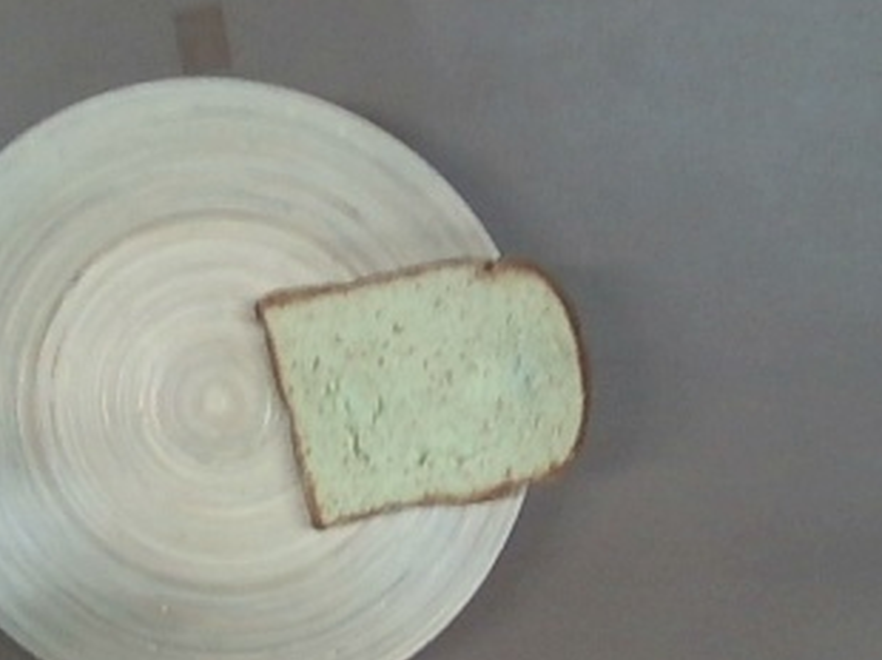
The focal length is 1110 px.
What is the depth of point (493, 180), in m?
0.53
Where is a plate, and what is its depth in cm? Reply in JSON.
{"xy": [92, 430], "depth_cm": 54.5}
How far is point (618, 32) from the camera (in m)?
0.51
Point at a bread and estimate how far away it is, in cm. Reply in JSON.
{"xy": [433, 382], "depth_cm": 50.2}
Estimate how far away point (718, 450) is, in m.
0.55
